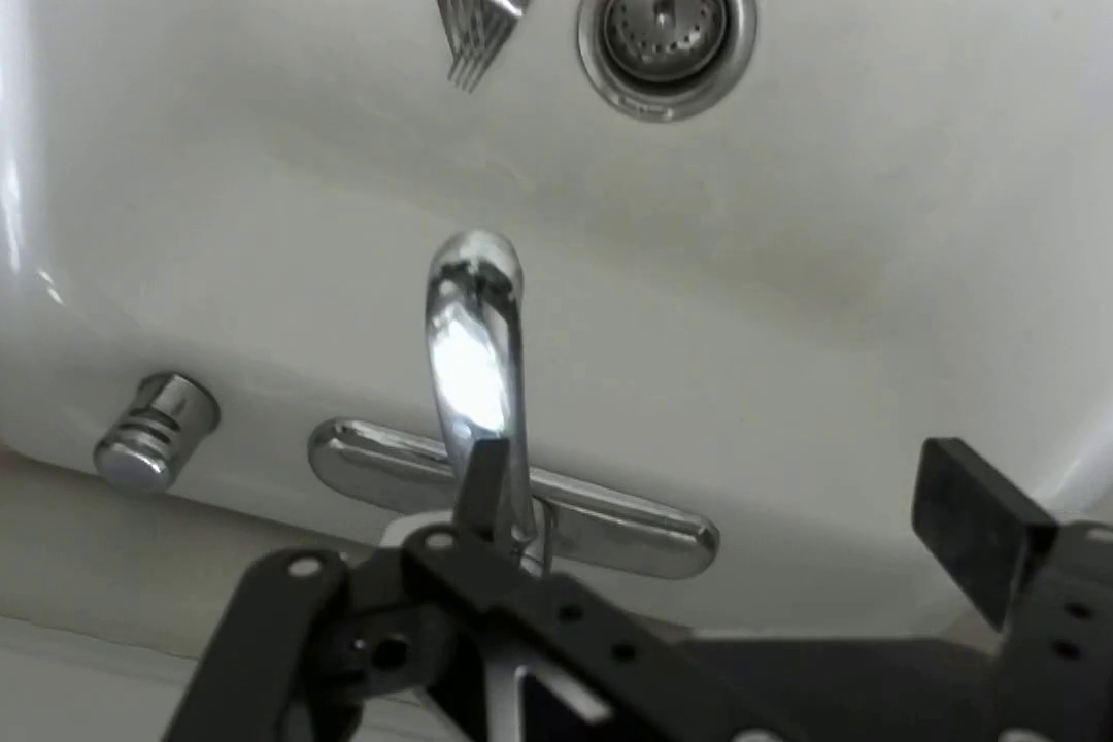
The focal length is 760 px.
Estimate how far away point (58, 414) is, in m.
0.447
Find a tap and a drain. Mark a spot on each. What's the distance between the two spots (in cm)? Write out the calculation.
Tap: at (474, 276), depth ≈ 20.7 cm
Drain: at (663, 47), depth ≈ 50.5 cm
Offset in the image plane ≈ 21.1 cm
Depth offset = 50.5 - 20.7 = 29.8 cm
Straight-line distance = √(offset in the image plane² + depth offset²) = √(21.1² + 29.8²) = 36.5 cm
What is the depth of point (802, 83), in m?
0.511
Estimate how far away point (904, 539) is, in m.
0.475
